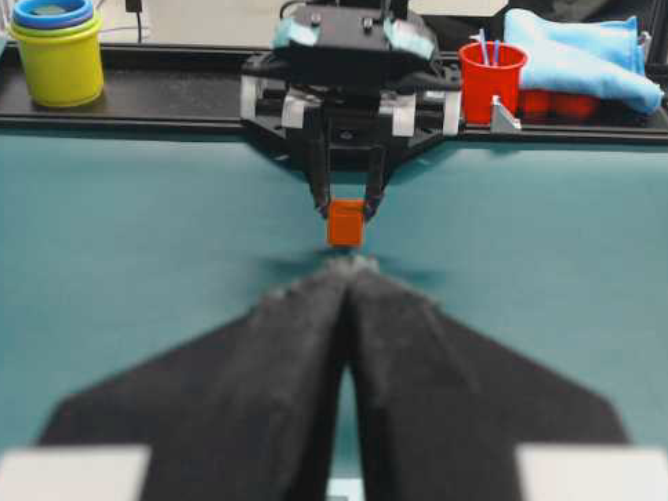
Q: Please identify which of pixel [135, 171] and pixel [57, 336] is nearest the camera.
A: Pixel [57, 336]
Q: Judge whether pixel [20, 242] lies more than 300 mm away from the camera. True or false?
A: True
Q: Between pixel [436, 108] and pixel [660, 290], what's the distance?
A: Approximately 211 mm
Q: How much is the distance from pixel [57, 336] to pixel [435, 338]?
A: Approximately 541 mm
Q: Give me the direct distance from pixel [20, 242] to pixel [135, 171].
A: Approximately 130 mm
